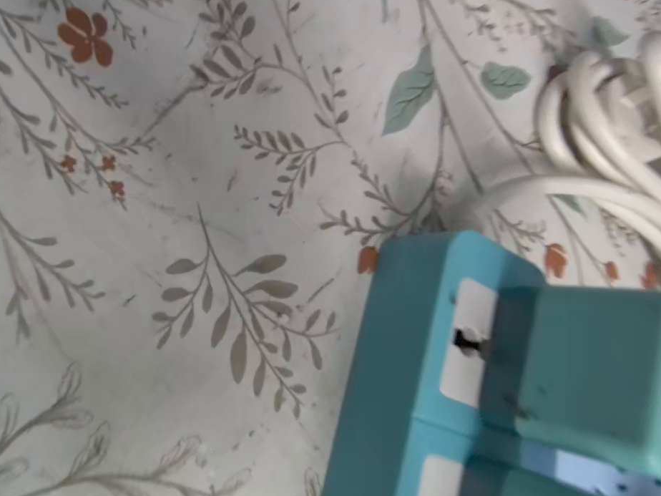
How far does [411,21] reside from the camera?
193 millimetres

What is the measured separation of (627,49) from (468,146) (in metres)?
0.129

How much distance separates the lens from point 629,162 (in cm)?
22.0

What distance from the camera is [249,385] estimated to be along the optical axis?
14.3 cm

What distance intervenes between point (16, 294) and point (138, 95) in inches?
2.39

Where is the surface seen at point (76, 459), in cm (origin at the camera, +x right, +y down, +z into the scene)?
(-6.6, 5.1, 11.3)

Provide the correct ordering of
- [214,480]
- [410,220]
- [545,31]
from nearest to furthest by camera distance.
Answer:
1. [214,480]
2. [410,220]
3. [545,31]

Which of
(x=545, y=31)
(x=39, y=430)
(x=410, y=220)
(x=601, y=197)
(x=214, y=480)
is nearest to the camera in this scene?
(x=39, y=430)

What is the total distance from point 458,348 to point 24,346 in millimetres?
120

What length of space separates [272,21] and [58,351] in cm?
11.5

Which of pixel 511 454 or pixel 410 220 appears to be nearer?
pixel 511 454

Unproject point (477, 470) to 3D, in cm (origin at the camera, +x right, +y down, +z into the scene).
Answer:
(4.1, 6.0, 14.5)

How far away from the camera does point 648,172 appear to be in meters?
0.224

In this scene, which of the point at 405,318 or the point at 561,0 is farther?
the point at 561,0

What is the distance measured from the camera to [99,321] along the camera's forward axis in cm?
12.0

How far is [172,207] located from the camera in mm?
134

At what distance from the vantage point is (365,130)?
17.7 centimetres

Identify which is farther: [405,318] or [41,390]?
[405,318]

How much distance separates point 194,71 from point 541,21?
0.554ft

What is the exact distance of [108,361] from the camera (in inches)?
4.73

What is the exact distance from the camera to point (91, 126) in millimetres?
123

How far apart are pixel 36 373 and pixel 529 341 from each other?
5.28 inches

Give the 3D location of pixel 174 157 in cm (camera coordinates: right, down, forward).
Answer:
(-4.6, -2.4, 13.6)
